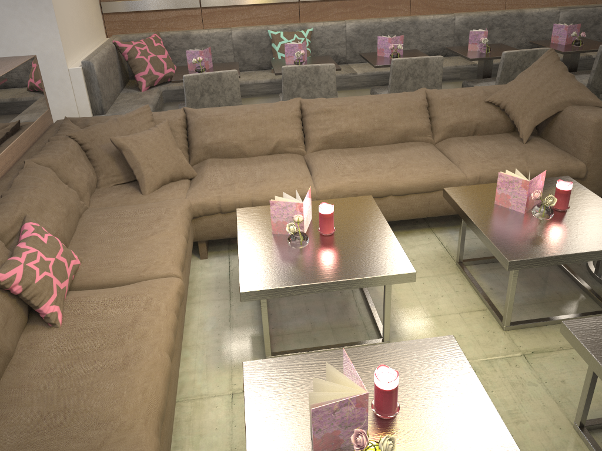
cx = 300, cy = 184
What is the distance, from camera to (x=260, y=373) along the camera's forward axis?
1.51m

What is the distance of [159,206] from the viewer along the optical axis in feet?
8.33

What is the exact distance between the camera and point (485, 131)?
319 cm

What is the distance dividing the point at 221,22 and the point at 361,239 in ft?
10.9

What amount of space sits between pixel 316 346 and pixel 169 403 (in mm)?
752

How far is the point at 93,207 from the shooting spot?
2602 millimetres

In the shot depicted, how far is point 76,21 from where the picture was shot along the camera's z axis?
3890 millimetres

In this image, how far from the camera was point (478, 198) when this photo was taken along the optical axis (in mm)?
2446

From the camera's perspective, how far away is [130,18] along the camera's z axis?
4.70 meters

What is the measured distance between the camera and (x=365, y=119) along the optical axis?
3083 millimetres

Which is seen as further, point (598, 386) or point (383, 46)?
point (383, 46)

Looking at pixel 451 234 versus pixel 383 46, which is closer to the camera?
pixel 451 234

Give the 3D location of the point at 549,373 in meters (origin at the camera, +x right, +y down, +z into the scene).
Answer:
(0.96, 0.73, 2.00)

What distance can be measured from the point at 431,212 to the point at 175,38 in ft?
9.74

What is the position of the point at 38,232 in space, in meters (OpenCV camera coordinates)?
(-0.98, 0.18, 1.95)

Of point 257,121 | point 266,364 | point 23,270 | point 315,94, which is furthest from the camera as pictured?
point 315,94

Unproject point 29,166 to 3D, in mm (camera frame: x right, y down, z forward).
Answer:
(-1255, -84, 2399)

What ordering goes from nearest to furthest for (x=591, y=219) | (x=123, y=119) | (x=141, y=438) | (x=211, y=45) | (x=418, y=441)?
(x=418, y=441) → (x=141, y=438) → (x=591, y=219) → (x=123, y=119) → (x=211, y=45)

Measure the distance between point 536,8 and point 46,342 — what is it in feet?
16.6

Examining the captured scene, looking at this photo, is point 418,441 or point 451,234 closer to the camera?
point 418,441

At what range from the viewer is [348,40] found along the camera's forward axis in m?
4.86

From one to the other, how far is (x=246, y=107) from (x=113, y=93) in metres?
1.51

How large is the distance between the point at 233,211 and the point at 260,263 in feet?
2.32
